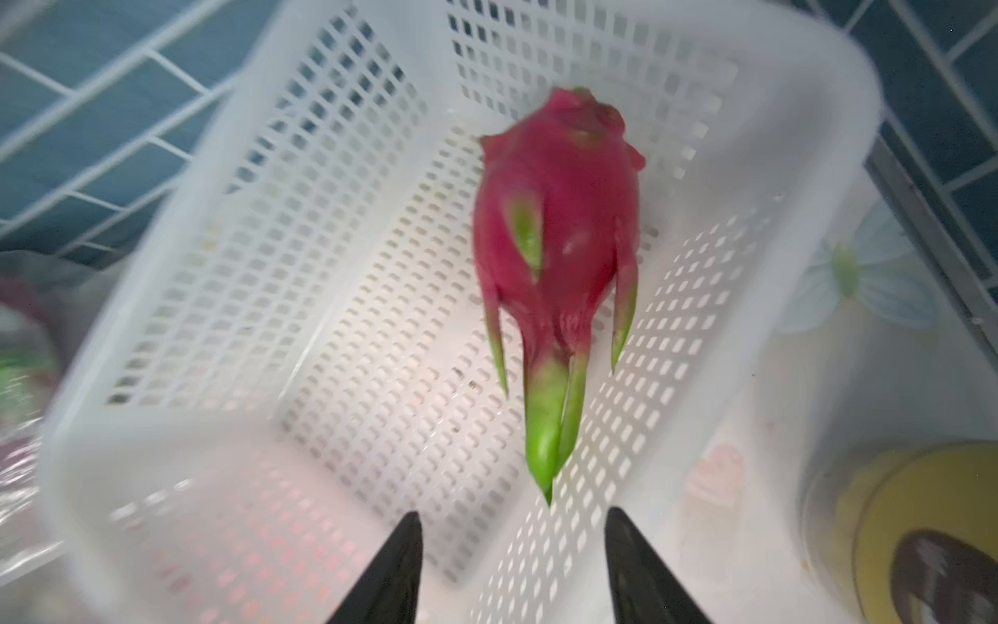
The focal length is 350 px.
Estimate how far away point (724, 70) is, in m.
0.161
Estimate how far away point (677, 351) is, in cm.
15.3
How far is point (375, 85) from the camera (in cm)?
22.3
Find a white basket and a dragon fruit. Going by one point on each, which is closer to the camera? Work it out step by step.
White basket: at (282, 404), depth ≈ 27.4 cm
Dragon fruit: at (556, 202), depth ≈ 15.2 cm
Depths: 15.2 < 27.4
Closer: dragon fruit
